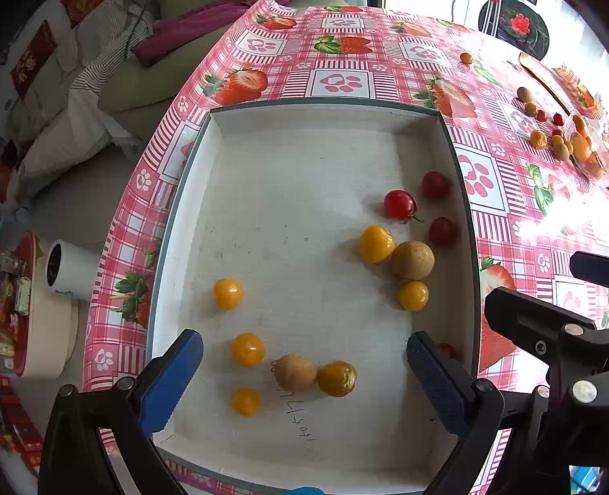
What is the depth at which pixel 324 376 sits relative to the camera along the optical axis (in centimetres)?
12.8

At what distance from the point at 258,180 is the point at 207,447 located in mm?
222

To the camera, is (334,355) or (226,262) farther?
(226,262)

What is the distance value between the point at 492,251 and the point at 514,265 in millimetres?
26

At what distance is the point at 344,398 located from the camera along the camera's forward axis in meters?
0.136

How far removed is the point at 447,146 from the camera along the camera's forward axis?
0.161 metres

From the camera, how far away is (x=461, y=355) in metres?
0.124

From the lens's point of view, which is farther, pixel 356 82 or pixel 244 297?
pixel 356 82

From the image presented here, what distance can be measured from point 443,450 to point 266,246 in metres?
0.196

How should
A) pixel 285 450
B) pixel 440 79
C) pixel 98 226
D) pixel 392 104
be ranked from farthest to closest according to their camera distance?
pixel 98 226 > pixel 440 79 > pixel 392 104 > pixel 285 450

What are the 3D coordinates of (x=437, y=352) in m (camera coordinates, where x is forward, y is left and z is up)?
(0.081, -0.053, -0.041)

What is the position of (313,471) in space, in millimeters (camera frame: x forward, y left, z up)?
(119, -7, -157)

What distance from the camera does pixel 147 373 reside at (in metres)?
0.066

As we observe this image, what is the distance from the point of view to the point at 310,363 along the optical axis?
13.2cm

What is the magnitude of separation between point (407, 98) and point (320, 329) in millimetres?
251

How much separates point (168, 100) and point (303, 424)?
98.7cm

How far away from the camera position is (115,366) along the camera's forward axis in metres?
0.136

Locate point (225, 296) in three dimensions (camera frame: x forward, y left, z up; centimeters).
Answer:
(15.0, 5.1, -3.1)

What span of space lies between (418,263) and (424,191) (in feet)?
0.223

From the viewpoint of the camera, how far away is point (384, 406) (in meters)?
0.130

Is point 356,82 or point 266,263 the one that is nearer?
point 266,263

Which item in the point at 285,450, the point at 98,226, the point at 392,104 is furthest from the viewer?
the point at 98,226

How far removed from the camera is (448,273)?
152 millimetres
